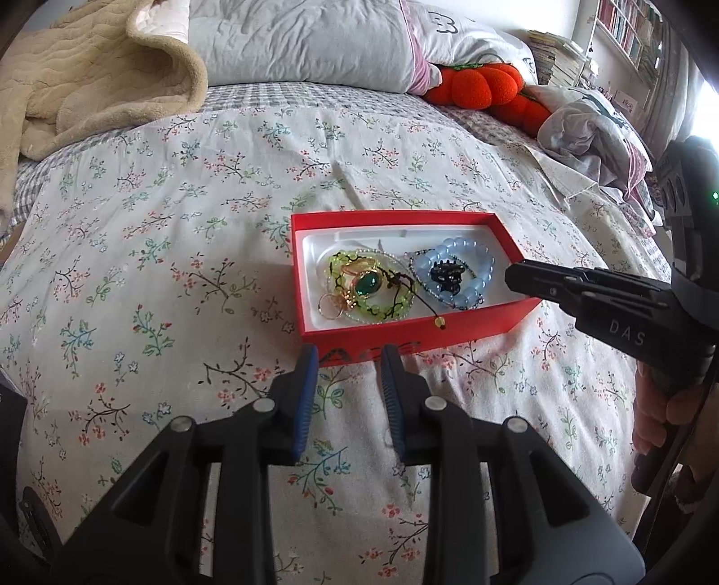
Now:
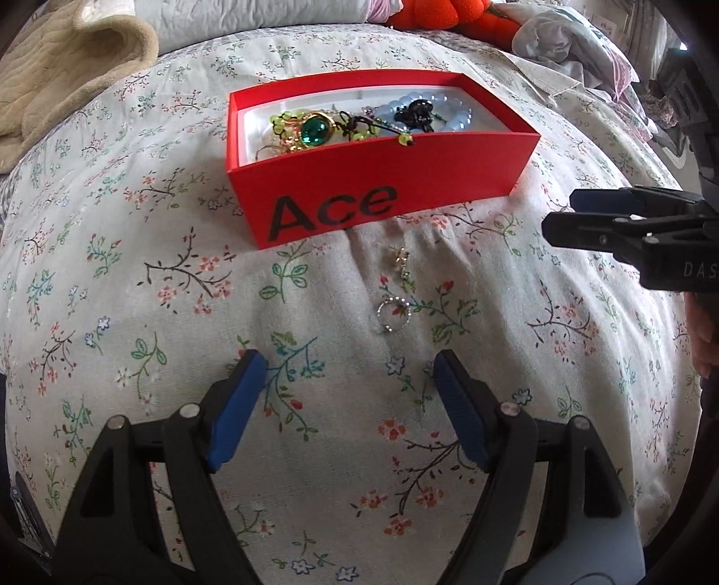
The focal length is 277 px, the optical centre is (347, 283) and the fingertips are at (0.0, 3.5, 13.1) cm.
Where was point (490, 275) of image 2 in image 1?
[477, 410]
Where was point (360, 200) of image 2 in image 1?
[392, 345]
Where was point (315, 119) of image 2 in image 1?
[369, 275]
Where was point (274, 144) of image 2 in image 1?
[331, 291]
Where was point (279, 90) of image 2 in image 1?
[335, 218]
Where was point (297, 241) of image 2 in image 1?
[336, 366]
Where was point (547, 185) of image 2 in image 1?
[543, 317]
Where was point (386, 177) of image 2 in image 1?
[417, 337]
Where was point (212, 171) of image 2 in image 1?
[263, 279]
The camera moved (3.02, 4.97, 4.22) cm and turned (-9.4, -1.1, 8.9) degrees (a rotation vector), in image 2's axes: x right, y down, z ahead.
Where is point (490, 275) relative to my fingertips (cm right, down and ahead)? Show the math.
Same point in image 1: (477, 410)
Lens distortion: too large to triangulate
Depth ≈ 13.2 cm
Right of the camera ≈ 7.5 cm
Down from the camera ≈ -0.4 cm
From the fingertips = (right, down, depth) − fingertips = (7.5, -0.4, 13.2) − (0.0, 3.5, 13.1) = (7.5, -3.9, 0.1) cm
Between the fingers? no
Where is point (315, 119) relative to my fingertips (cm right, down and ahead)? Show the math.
Same point in image 1: (369, 275)
Lens distortion: too large to triangulate
Depth ≈ 12.5 cm
Right of the camera ≈ -1.7 cm
Down from the camera ≈ -8.5 cm
From the fingertips = (right, down, depth) − fingertips = (-1.7, -8.5, 12.5) − (0.0, 3.5, 13.1) = (-1.7, -12.0, -0.6) cm
Between the fingers? no
